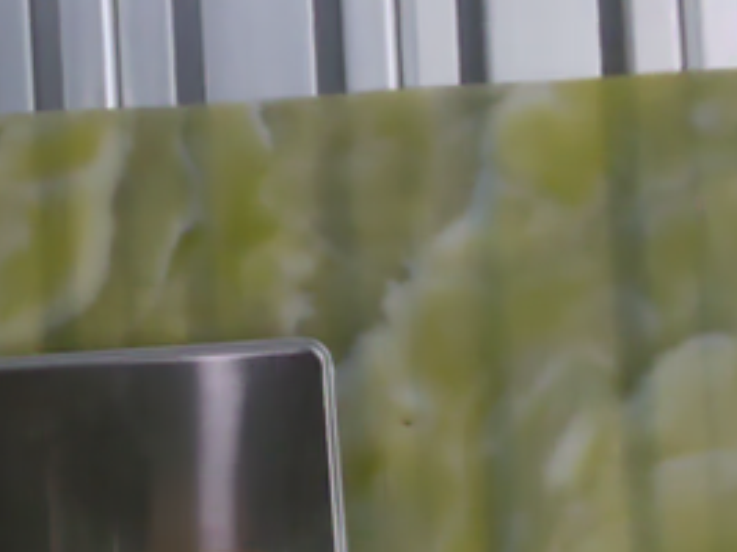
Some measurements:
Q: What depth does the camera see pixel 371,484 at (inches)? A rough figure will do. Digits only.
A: 14
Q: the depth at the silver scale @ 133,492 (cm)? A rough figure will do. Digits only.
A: 32
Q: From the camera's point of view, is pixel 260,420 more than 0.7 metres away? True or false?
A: False
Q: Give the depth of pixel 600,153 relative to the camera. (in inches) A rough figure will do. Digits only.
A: 14
